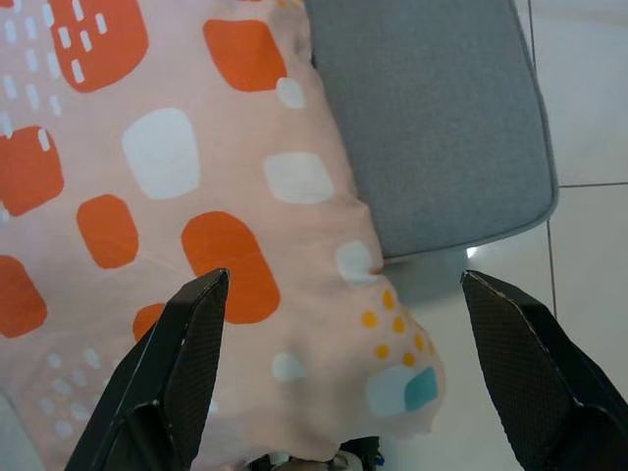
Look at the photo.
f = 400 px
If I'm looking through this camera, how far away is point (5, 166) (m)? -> around 0.244 m
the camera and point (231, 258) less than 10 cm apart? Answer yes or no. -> no
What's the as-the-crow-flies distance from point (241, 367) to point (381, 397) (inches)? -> around 3.6 in
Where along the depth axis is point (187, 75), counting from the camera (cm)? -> around 23.9 cm
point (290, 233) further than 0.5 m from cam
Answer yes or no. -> no
